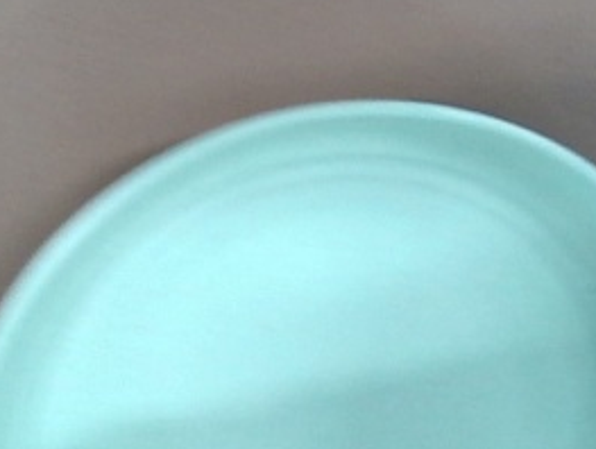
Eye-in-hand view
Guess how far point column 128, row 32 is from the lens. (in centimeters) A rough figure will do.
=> I'd say 21cm.
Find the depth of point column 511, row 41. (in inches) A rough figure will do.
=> Roughly 9in.
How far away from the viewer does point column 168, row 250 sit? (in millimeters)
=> About 211mm.
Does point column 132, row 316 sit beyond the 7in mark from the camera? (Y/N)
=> Y.
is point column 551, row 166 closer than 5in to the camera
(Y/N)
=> N.
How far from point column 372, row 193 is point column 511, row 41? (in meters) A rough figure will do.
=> Estimated: 0.05m.
